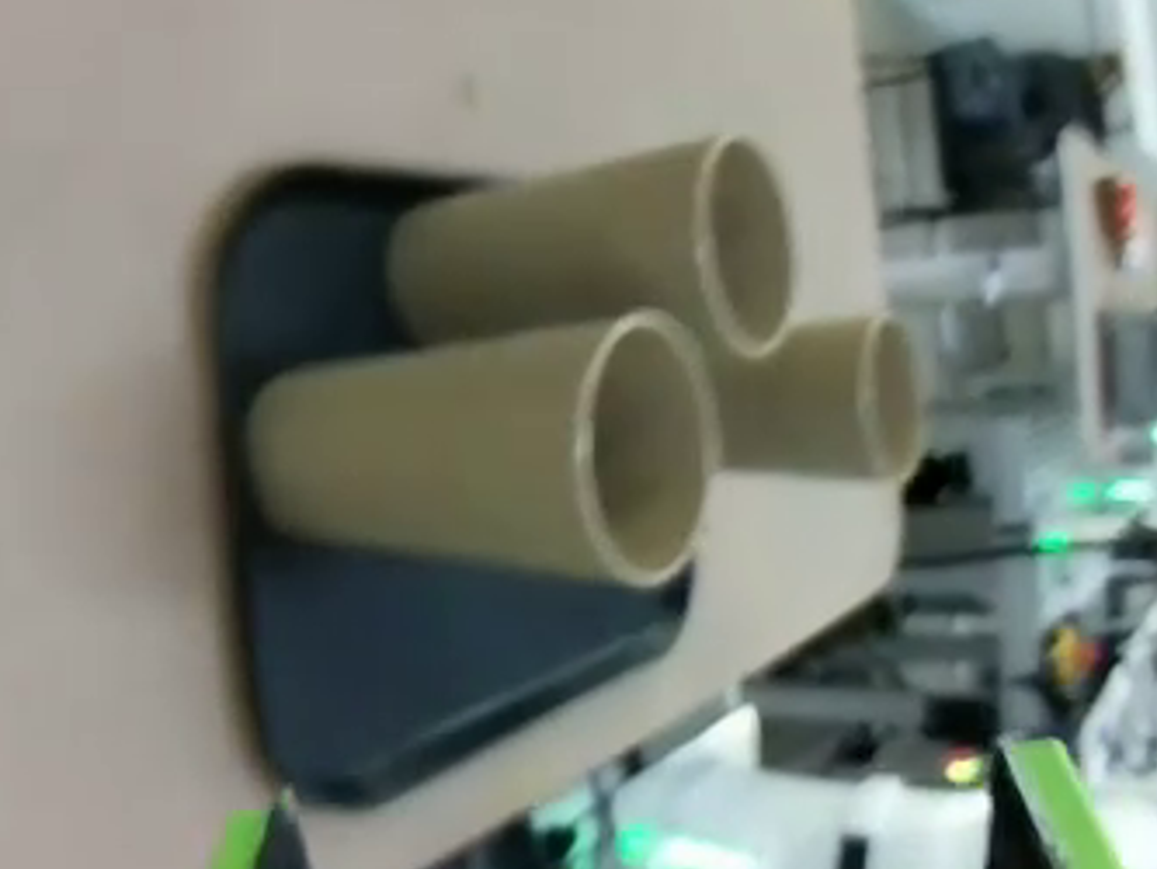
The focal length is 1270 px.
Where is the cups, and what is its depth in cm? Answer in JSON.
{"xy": [502, 453], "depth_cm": 38.1}
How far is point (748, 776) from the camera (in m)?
0.986
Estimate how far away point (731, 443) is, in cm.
61.6
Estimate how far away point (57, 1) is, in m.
0.404
